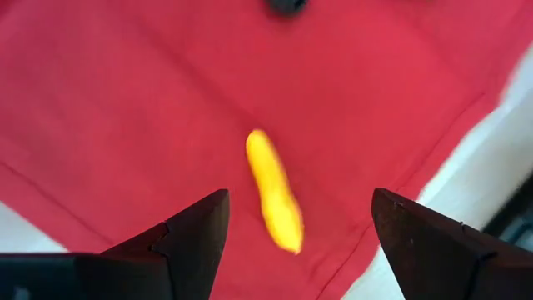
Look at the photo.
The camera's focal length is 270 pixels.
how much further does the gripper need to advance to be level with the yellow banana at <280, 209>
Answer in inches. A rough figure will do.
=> 1
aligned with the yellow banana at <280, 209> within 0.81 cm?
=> Nope.
